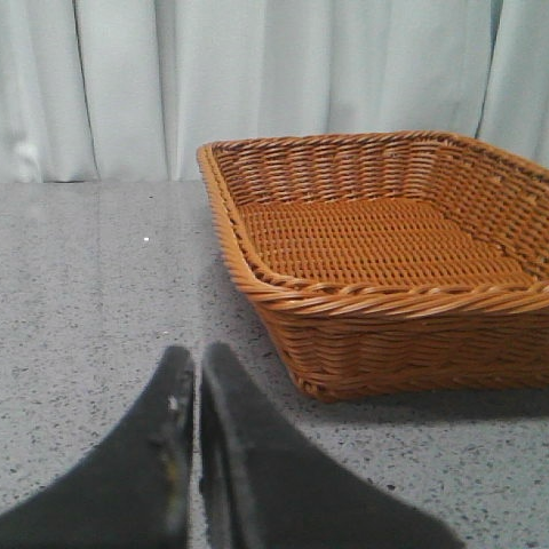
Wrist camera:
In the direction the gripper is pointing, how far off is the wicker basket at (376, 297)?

9.6cm

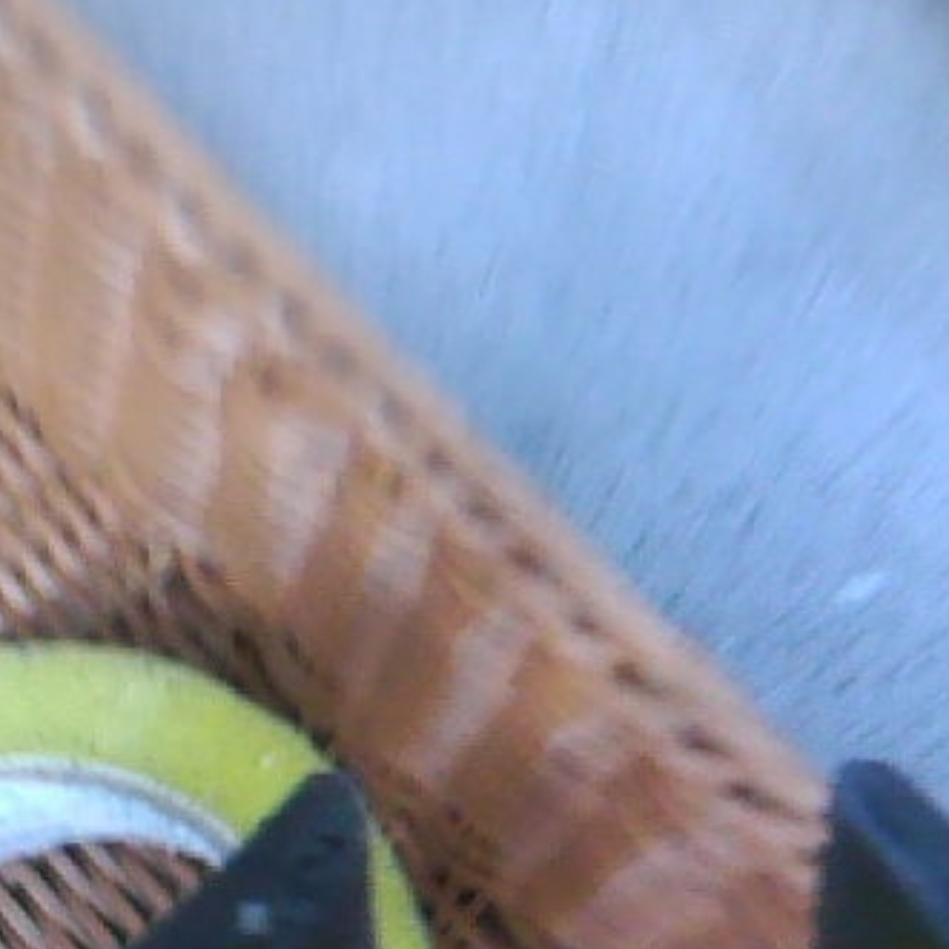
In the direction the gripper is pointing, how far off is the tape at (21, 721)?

6.8cm

